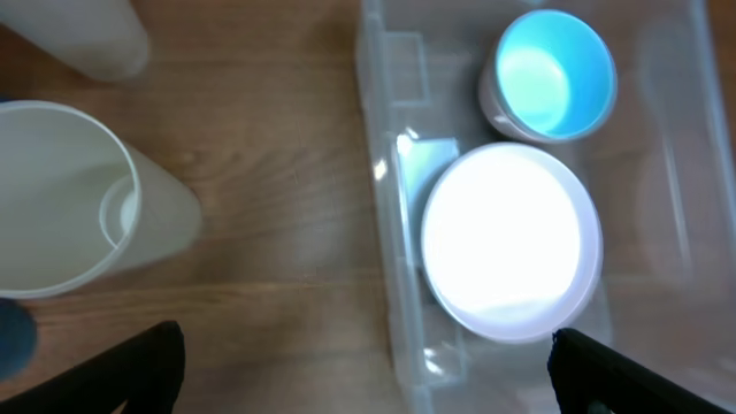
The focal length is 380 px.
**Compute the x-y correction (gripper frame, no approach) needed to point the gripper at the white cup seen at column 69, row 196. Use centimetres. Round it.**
Move the gripper 21 cm left and 3 cm down.

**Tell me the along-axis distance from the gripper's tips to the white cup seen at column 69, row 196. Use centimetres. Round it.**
Roughly 16 cm ahead of the tips.

